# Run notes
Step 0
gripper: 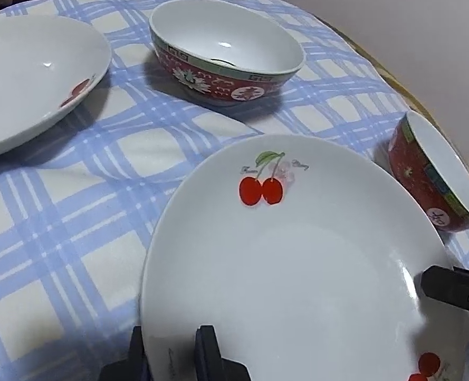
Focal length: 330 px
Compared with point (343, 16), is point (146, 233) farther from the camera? Nope.
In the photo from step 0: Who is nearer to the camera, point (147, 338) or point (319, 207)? Point (147, 338).
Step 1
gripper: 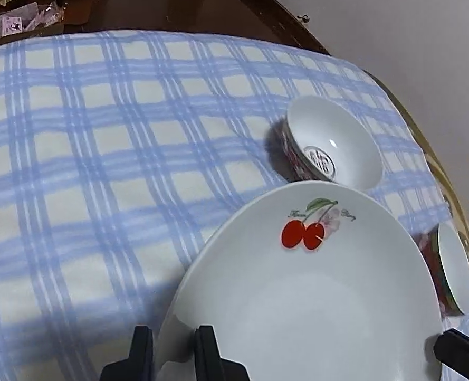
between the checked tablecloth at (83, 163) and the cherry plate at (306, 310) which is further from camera The checked tablecloth.
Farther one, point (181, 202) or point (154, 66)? Point (154, 66).
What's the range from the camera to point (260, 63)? Approximately 38.7 centimeters.
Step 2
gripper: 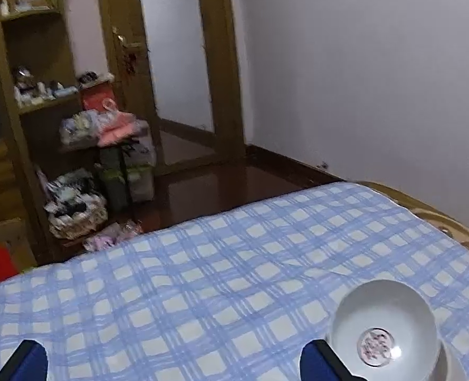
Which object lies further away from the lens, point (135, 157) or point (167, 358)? Point (135, 157).
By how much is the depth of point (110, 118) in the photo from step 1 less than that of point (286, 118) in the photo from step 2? 183.8 centimeters.
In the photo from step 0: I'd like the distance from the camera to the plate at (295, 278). Approximately 15.8 centimeters.
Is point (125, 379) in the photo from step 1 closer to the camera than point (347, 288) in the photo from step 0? Yep.
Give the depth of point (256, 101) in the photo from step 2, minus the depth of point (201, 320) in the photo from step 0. 218.5 centimeters.
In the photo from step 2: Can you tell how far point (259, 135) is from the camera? Approximately 239.7 centimeters.
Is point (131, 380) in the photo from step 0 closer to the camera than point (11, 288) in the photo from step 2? Yep.
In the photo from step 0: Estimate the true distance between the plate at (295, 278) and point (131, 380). Approximately 10.2 centimeters.
